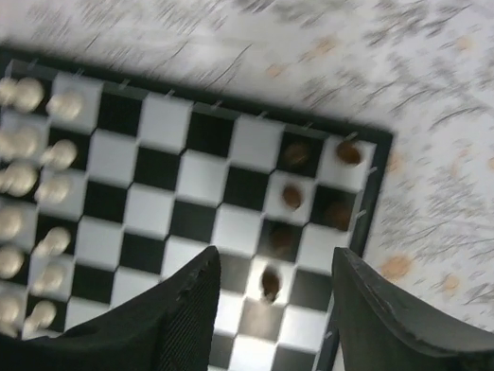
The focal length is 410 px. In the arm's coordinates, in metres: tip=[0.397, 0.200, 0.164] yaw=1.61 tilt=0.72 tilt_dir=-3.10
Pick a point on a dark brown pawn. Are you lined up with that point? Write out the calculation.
Dark brown pawn: at (349, 154)
Spot straight below the gripper: (281, 200)
Gap right in the image ≈ 0.047 m
Gap up in the image ≈ 0.031 m
Image right, in the arm's axes = (cos(yaw), sin(yaw)) = (cos(1.61), sin(1.61)) = (-0.039, 0.999)
Image up, in the arm's axes = (-sin(yaw), cos(yaw)) = (-0.999, -0.039)
Move = gap right · image right + gap up · image up = 0.047 · (-0.039, 0.999) + 0.031 · (-0.999, -0.039) = (-0.033, 0.046) m
Target = tip + move = (0.397, 0.200) + (-0.033, 0.046) = (0.364, 0.246) m
Distance to move = √((-0.033)² + 0.046²) = 0.057 m
Lined up (within 0.02 m)? 0.057 ≥ 0.02, so no
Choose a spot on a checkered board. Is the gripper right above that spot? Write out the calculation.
Checkered board: at (179, 173)
Spot straight below the gripper: (281, 200)
Gap right in the image ≈ -0.071 m
Gap up in the image ≈ 0.020 m
Image right, in the arm's axes = (cos(yaw), sin(yaw)) = (cos(1.61), sin(1.61)) = (-0.039, 0.999)
Image up, in the arm's axes = (-sin(yaw), cos(yaw)) = (-0.999, -0.039)
Move = gap right · image right + gap up · image up = -0.071 · (-0.039, 0.999) + 0.020 · (-0.999, -0.039) = (-0.017, -0.072) m
Target = tip + move = (0.397, 0.200) + (-0.017, -0.072) = (0.380, 0.128) m
Distance to move = √((-0.017)² + (-0.072)²) = 0.074 m
Lined up (within 0.02 m)? 0.074 ≥ 0.02, so no
